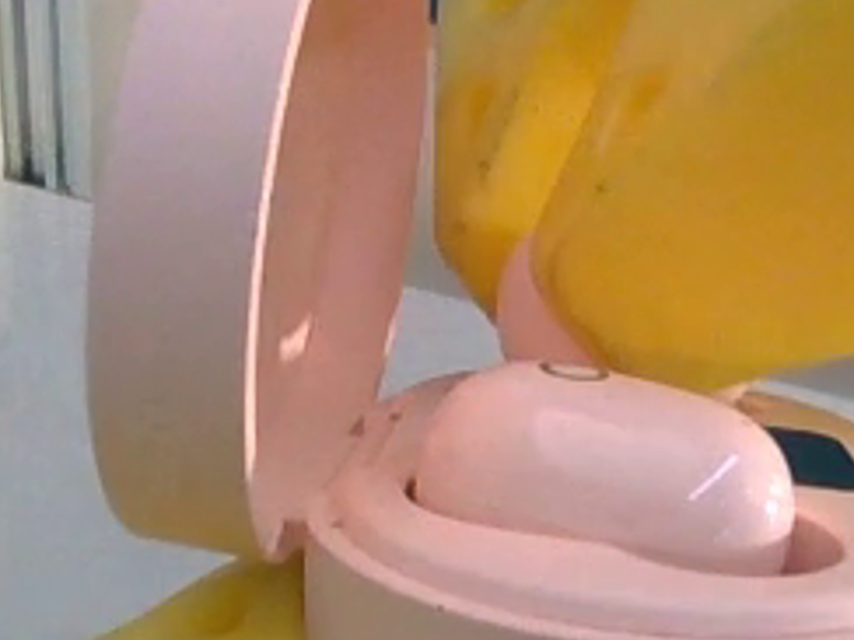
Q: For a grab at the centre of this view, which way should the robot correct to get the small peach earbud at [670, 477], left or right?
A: right
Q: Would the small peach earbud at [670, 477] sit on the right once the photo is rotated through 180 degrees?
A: no
